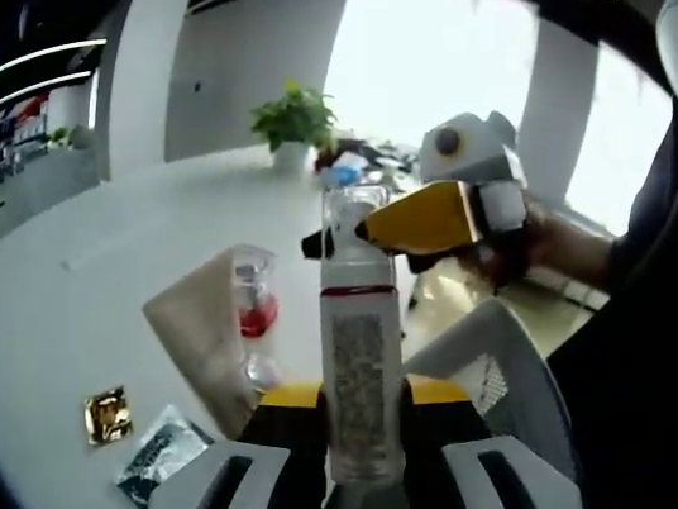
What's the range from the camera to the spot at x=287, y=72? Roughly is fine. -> 82 inches
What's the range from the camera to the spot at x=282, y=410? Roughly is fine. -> 3 inches
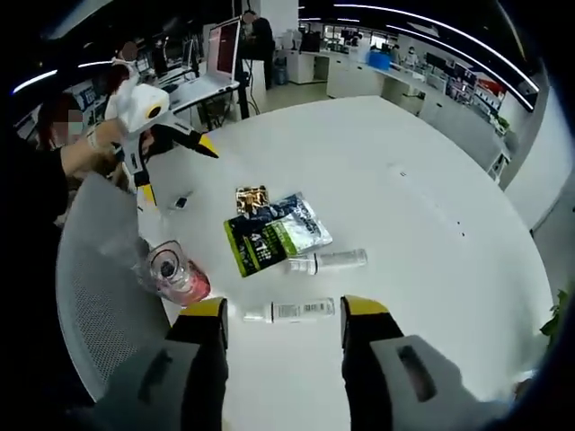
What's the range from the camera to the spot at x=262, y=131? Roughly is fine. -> 21 inches
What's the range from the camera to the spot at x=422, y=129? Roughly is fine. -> 24 inches
